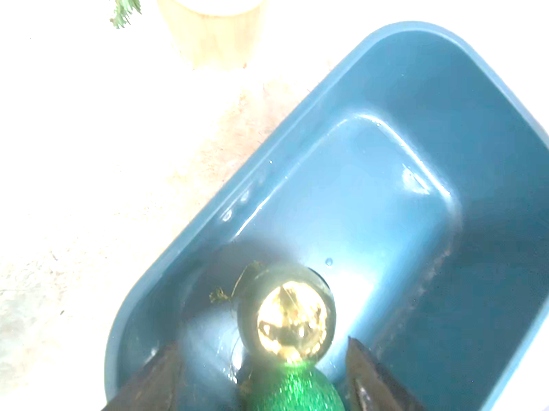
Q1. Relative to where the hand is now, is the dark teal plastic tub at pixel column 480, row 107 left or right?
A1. right

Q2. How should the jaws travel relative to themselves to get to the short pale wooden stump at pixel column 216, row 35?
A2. left by 29 mm, then up by 116 mm, then forward by 102 mm

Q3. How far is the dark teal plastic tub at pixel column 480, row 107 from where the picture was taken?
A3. 144 mm

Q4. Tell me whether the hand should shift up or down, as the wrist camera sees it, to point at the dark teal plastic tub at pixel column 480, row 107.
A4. up

